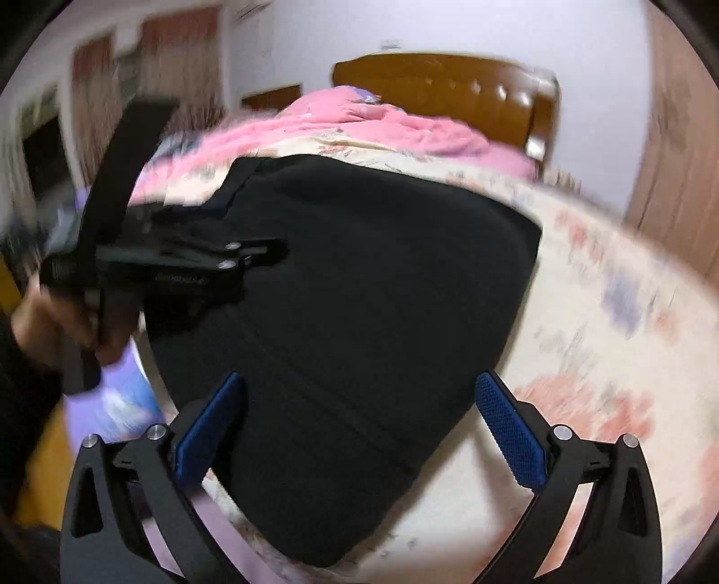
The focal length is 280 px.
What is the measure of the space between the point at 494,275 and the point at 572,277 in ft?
0.467

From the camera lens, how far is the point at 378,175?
8.24 inches

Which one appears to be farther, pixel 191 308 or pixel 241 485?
pixel 191 308

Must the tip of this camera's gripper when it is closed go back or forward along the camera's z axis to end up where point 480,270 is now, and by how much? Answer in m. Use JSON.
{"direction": "forward", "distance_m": 0.023}

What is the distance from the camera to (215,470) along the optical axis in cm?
7.9

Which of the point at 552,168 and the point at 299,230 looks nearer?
the point at 299,230

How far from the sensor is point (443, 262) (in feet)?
0.504

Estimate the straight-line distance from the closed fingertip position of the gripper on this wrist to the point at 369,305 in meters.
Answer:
0.033

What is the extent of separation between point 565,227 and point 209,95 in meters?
4.765

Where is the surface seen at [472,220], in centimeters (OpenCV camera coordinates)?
(7.7, -5.4, 17.5)

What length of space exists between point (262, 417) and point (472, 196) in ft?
0.689

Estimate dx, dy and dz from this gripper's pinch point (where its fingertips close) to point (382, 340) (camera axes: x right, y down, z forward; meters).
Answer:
(0.008, -0.018, -0.011)

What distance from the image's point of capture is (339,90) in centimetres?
152.7

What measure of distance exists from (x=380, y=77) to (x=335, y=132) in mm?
1483

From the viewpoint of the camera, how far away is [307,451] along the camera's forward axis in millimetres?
86

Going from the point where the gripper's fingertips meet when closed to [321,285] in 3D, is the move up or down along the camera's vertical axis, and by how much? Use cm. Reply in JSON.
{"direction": "up", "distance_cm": 4.4}

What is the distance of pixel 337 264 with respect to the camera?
15.6cm

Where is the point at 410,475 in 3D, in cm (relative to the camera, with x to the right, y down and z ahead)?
(1.8, 6.5, 8.6)

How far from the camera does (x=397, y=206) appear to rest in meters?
0.186

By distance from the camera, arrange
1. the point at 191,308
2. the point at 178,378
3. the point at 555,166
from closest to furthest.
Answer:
the point at 178,378, the point at 191,308, the point at 555,166

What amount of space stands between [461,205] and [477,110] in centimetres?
164.2

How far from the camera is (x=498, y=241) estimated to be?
0.170 meters

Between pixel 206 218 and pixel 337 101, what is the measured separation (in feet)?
5.470

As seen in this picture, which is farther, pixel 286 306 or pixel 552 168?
pixel 552 168

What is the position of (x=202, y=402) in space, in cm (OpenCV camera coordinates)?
(-5.4, 3.5, 7.8)

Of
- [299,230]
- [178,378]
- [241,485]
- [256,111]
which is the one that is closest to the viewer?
[241,485]

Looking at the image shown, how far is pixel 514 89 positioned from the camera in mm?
1078
